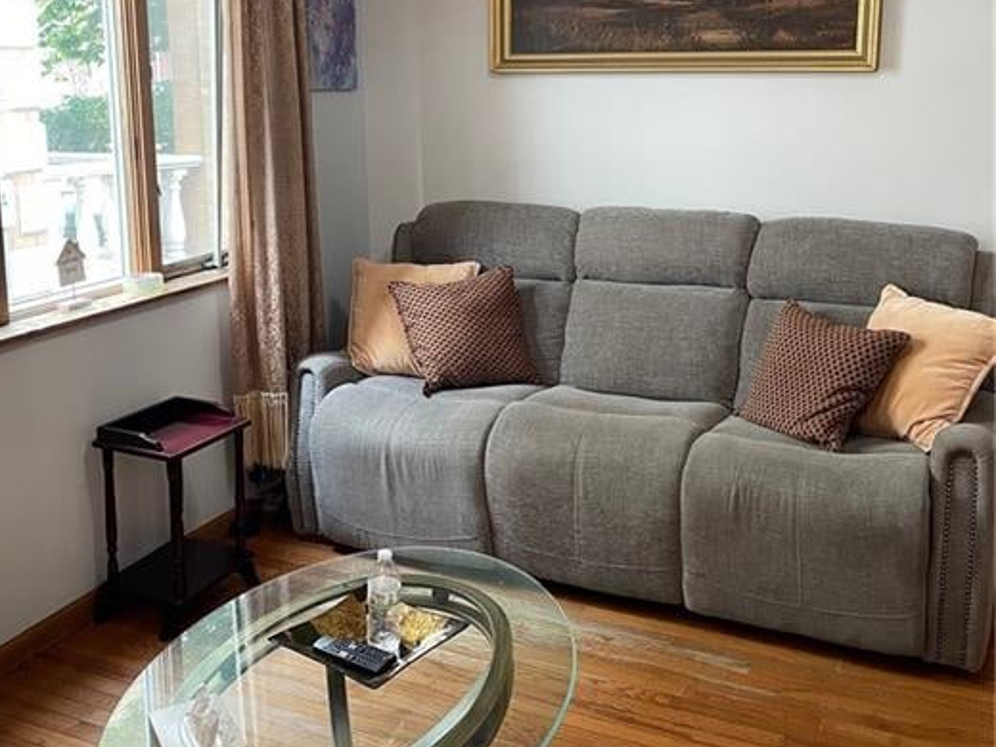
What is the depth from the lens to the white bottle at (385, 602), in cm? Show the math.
Edges: (384, 548), (382, 650)
Actual size across the view: about 20.4 cm
Size in pixels = sqrt((384 - 382)^2 + (650 - 548)^2) = 102 px
Focal length: about 1080 px
Distance = focal length * actual size / size in pixels = 1080 * 20.4 / 102 = 216.0 cm
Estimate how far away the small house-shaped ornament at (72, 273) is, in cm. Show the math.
Edges: (70, 236), (70, 310)
Actual size across the view: about 20.3 cm
Size in pixels = 310 - 236 = 74 px
Distance = focal length * actual size / size in pixels = 1080 * 20.3 / 74 = 296.3 cm
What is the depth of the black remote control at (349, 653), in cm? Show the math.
Edges: (317, 637), (389, 670)
Actual size across the view: about 14.8 cm
Size in pixels = sqrt((389 - 317)^2 + (670 - 637)^2) = 79 px
Distance = focal length * actual size / size in pixels = 1080 * 14.8 / 79 = 202.3 cm
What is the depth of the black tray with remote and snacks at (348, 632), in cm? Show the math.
Edges: (272, 641), (467, 622)
Actual size across the view: about 38.6 cm
Size in pixels = sqrt((467 - 272)^2 + (641 - 622)^2) = 196 px
Distance = focal length * actual size / size in pixels = 1080 * 38.6 / 196 = 212.7 cm
